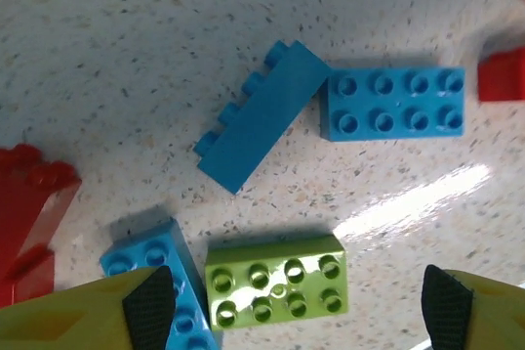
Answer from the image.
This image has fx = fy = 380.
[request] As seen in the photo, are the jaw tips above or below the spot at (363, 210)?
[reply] below
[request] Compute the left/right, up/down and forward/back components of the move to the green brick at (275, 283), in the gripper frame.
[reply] left: 1.0 cm, down: 5.8 cm, forward: 5.6 cm
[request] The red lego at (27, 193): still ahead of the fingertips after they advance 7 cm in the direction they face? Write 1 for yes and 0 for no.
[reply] 0
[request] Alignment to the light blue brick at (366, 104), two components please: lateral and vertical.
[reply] right: 2.9 cm, up: 1.4 cm
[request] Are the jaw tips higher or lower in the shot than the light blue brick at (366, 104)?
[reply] lower
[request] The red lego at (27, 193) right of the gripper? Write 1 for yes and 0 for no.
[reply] 0
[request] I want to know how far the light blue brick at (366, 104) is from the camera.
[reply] around 16.6 cm
